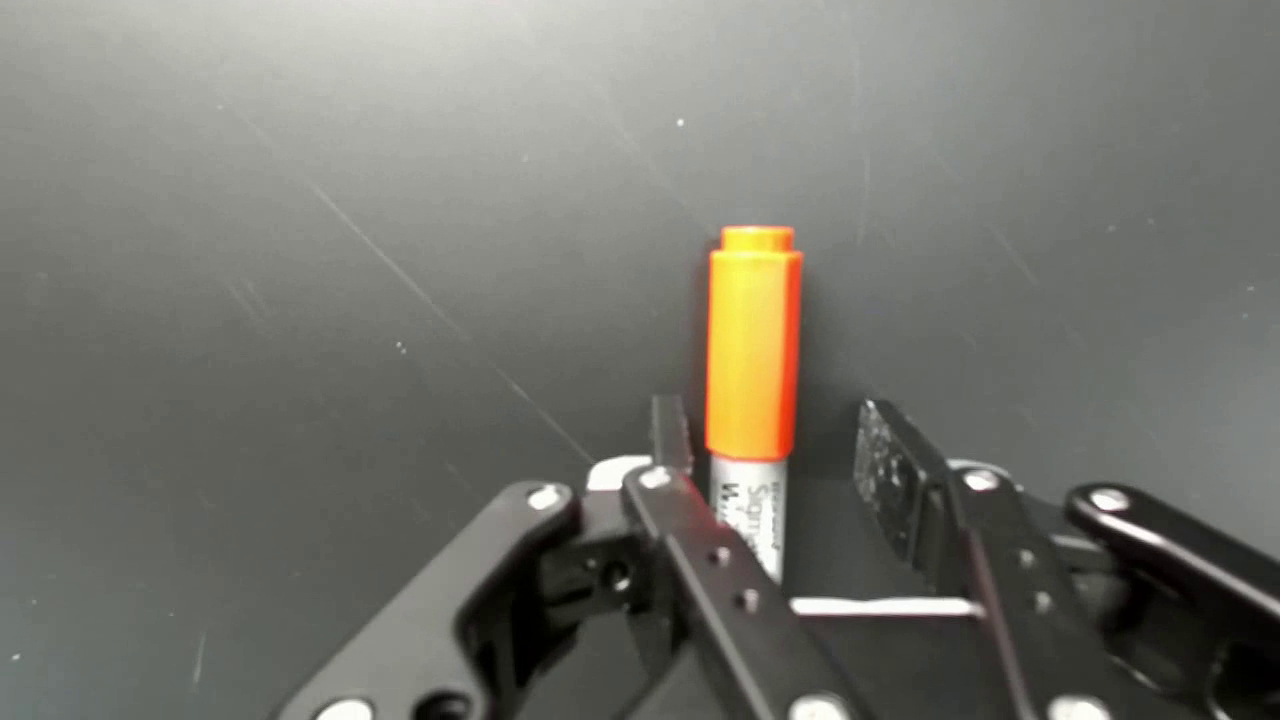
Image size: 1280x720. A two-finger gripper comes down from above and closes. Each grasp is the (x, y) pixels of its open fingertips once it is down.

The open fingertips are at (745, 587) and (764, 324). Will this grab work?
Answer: No

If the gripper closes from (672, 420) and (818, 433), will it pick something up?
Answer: Yes

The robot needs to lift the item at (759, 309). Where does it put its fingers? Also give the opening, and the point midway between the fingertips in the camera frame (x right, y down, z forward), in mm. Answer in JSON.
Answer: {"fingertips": [[658, 388], [838, 390]], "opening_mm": 41, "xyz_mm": [24, 6, 166]}

